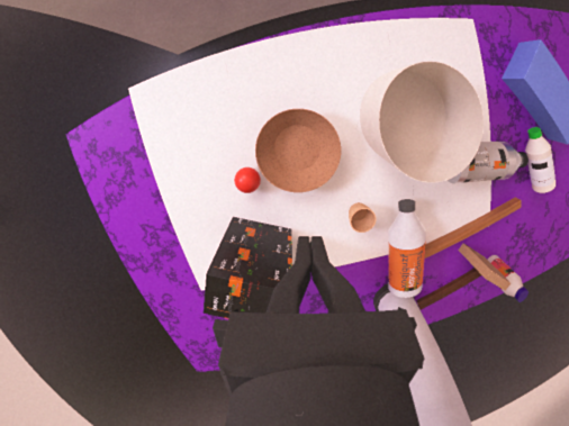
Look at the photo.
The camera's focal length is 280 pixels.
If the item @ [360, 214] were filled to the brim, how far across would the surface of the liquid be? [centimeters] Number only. 4
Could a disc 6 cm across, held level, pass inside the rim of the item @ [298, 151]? Yep
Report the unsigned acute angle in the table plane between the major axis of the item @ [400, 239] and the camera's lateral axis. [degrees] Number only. 80
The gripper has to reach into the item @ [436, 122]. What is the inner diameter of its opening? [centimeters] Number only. 16
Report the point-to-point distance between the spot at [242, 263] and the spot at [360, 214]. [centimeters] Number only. 23
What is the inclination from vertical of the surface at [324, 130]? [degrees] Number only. 39
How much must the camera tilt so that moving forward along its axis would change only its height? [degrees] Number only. 22
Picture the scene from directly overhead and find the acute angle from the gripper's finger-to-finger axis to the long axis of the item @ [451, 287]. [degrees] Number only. 29
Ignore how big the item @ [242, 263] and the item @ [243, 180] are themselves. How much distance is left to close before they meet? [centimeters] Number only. 6
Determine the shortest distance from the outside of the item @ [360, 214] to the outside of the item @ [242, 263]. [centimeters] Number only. 10
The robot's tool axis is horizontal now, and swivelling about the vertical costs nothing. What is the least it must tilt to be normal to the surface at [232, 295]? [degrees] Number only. 90
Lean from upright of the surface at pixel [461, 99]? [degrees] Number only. 1
